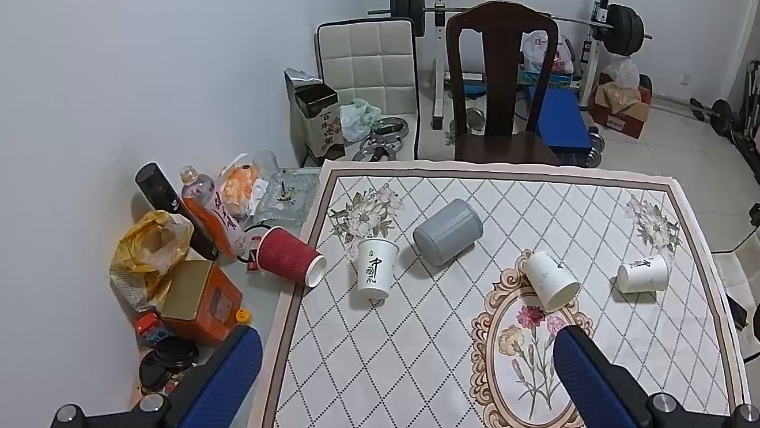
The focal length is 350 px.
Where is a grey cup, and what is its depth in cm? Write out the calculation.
Location: (456, 226)
Endpoints: (420, 253), (475, 212)
Span in the image = sqrt((475 - 420)^2 + (253 - 212)^2) = 69 px
Physical span: about 11.9 cm
Distance = focal length * physical span / span in the image = 350 * 11.9 / 69 = 60.4 cm
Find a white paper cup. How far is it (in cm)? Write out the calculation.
Location: (375, 252)
Endpoints: (374, 300), (379, 238)
Span in the image = sqrt((379 - 374)^2 + (300 - 238)^2) = 62 px
Physical span: about 10.3 cm
Distance = focal length * physical span / span in the image = 350 * 10.3 / 62 = 58.1 cm
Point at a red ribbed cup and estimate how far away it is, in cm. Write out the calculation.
Location: (283, 255)
Endpoints: (259, 242), (325, 270)
Span in the image = sqrt((325 - 259)^2 + (270 - 242)^2) = 72 px
Physical span: about 12.9 cm
Distance = focal length * physical span / span in the image = 350 * 12.9 / 72 = 62.7 cm
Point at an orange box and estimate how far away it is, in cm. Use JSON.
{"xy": [203, 299], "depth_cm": 49.1}
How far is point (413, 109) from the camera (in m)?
1.442
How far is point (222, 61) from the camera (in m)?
0.732
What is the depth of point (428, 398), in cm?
48.4
